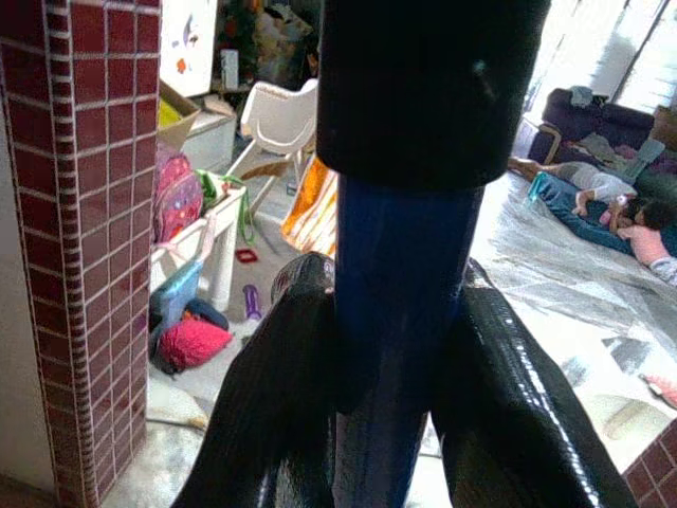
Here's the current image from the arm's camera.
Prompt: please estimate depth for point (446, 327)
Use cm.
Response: 6.8 cm

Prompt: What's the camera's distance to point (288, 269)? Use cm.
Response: 8.4 cm

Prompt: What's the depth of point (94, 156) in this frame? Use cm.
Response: 48.7 cm

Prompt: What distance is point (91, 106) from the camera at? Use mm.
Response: 457 mm

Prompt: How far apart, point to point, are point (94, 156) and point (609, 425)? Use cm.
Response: 130.3 cm

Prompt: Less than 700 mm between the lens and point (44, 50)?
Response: yes

